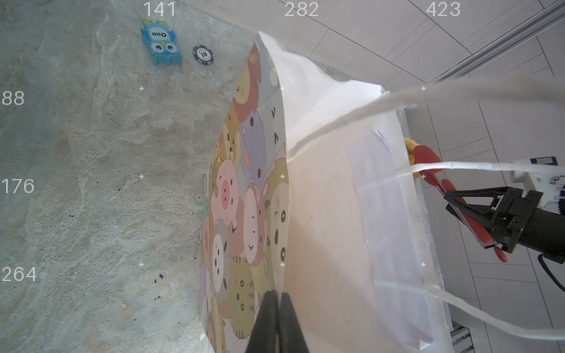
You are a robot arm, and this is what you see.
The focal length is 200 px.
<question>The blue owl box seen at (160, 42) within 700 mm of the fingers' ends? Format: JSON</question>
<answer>{"estimate": true}</answer>
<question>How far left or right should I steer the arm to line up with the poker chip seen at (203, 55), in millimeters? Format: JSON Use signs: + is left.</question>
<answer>{"left_mm": 136}</answer>
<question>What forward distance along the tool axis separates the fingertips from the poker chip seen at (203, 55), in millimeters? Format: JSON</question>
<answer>{"estimate_mm": 398}</answer>
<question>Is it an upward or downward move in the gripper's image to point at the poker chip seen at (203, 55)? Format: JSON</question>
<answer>{"estimate": "up"}</answer>
